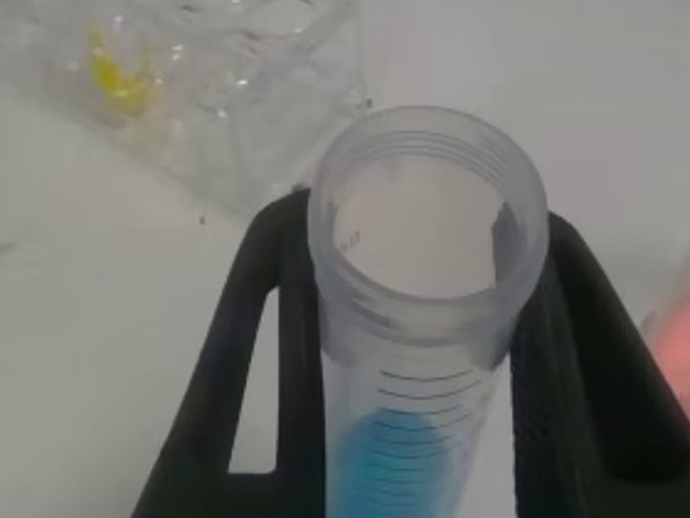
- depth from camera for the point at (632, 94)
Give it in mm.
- Around 397mm
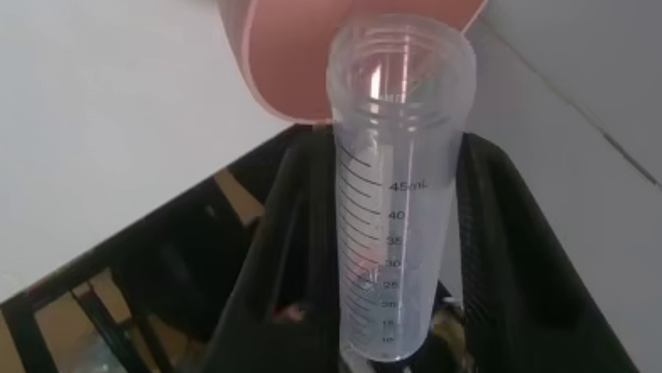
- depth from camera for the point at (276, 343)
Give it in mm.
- Around 78mm
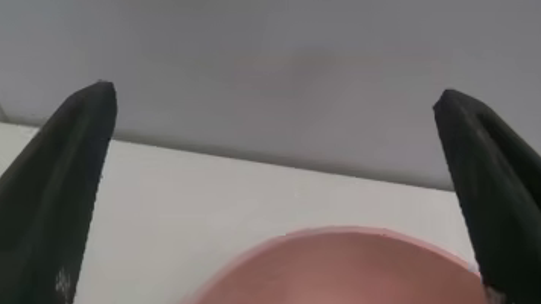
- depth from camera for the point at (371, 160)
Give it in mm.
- Around 295mm
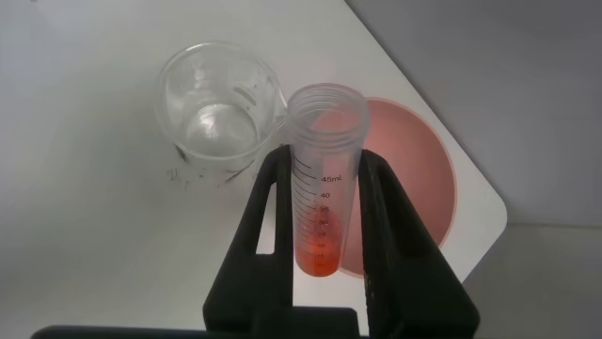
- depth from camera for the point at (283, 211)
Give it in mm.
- Around 97mm
